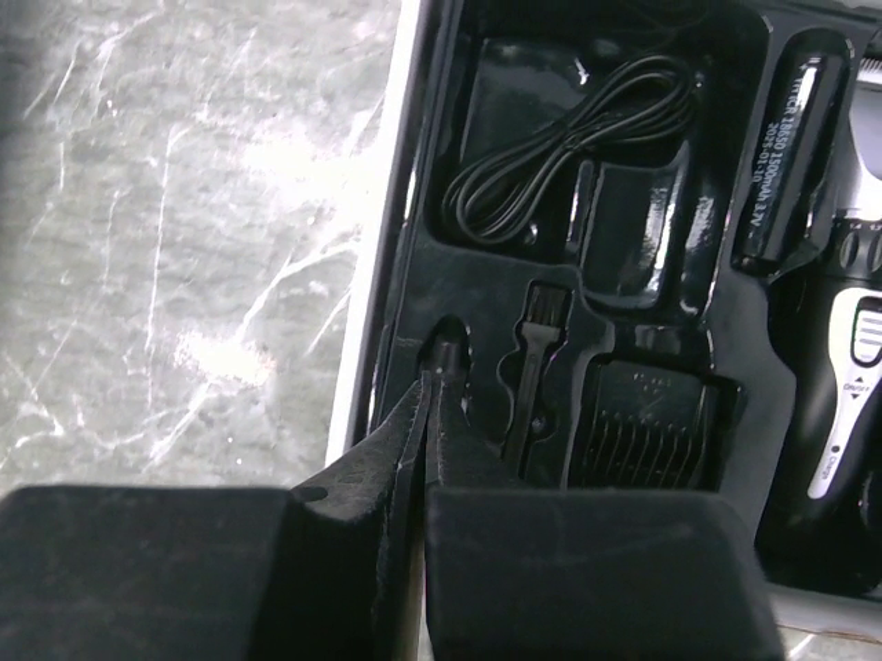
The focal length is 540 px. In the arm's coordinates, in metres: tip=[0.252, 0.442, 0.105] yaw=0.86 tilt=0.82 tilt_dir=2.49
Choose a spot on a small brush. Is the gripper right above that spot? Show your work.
Small brush: pixel (540, 329)
Where the gripper would land: (443, 375)
Offset right in the image ≈ 0.032 m
Offset up in the image ≈ 0.015 m
Image right, in the arm's axes = (cos(yaw), sin(yaw)) = (cos(0.86), sin(0.86)) = (0.652, 0.758)
Image up, in the arm's axes = (-sin(yaw), cos(yaw)) = (-0.758, 0.652)
Move = offset right × image right + offset up × image up = 0.032 × (0.652, 0.758) + 0.015 × (-0.758, 0.652) = (0.009, 0.034) m
Goal = tip + move = (0.252, 0.442) + (0.009, 0.034) = (0.261, 0.476) m
Distance to move = √(0.009² + 0.034²) = 0.035 m
Lined up (within 0.02 m)? 0.035 ≥ 0.02, so no
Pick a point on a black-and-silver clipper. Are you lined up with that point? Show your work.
Black-and-silver clipper: pixel (834, 340)
Where the gripper would land: (443, 375)
Offset right in the image ≈ 0.131 m
Offset up in the image ≈ 0.011 m
Image right, in the arm's axes = (cos(yaw), sin(yaw)) = (cos(0.86), sin(0.86)) = (0.652, 0.758)
Image up, in the arm's axes = (-sin(yaw), cos(yaw)) = (-0.758, 0.652)
Move = offset right × image right + offset up × image up = 0.131 × (0.652, 0.758) + 0.011 × (-0.758, 0.652) = (0.077, 0.106) m
Goal = tip + move = (0.252, 0.442) + (0.077, 0.106) = (0.329, 0.548) m
Distance to move = √(0.077² + 0.106²) = 0.131 m
Lined up (within 0.02 m)? 0.131 ≥ 0.02, so no
